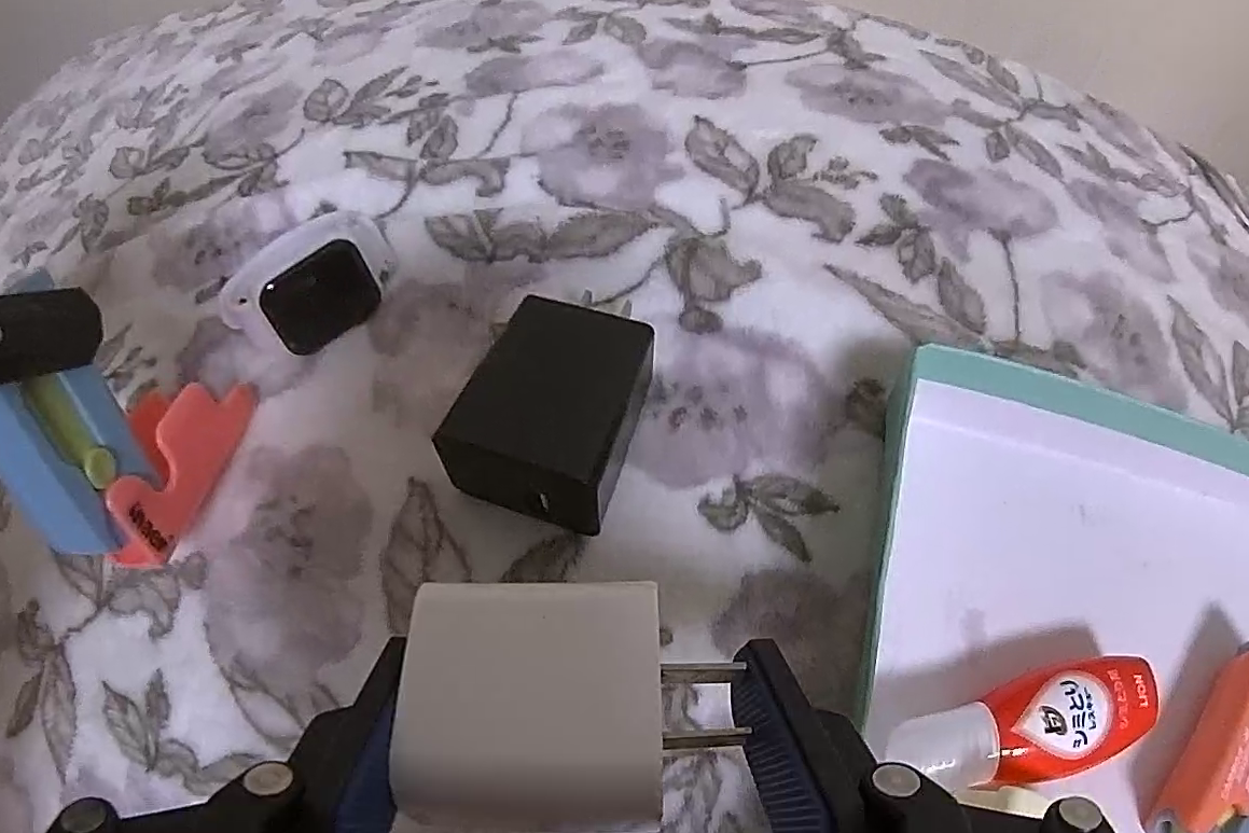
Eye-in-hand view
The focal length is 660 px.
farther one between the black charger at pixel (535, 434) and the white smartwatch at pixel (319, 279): the white smartwatch
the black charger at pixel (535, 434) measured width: 42 millimetres
